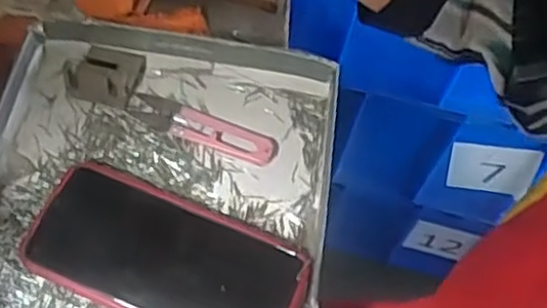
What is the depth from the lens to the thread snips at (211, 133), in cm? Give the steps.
Edge pixels: (130, 104), (274, 157)
Real size across the line of sight: about 10.2 cm
Size in pixels = sqrt((274 - 130)^2 + (157 - 104)^2) = 153 px
Focal length: about 690 px
Distance = focal length * real size / size in pixels = 690 * 10.2 / 153 = 46.0 cm
